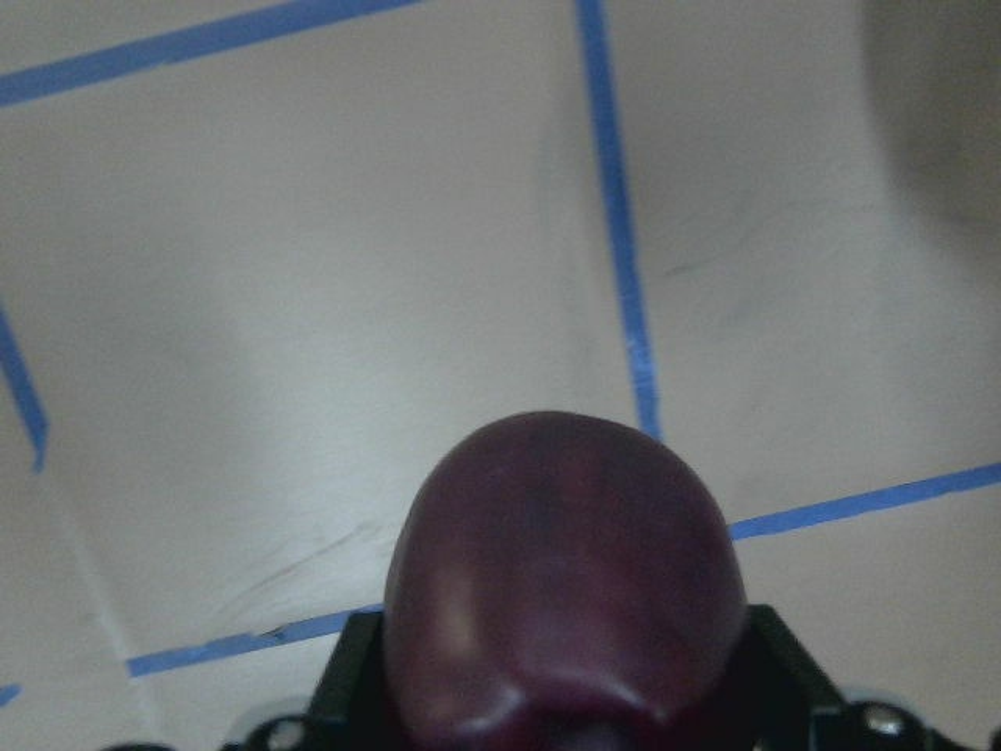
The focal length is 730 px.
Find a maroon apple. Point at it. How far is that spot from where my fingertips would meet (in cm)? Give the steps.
Where the fingertips would meet: at (557, 637), depth ≈ 16.0 cm
Maroon apple: at (568, 606), depth ≈ 10.7 cm
Ahead = object depth − fingertip depth = 10.7 − 16.0 = -5.3 cm
Right of the fingertips ≈ -0.2 cm
Down from the fingertips ≈ -2.4 cm
Distance = √(ahead² + right² + down²) = √((-5.3)² + (-0.2)² + (-2.4)²) = 5.8 cm
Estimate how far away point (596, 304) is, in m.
0.290
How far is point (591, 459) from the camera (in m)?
0.126
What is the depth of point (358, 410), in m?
0.299
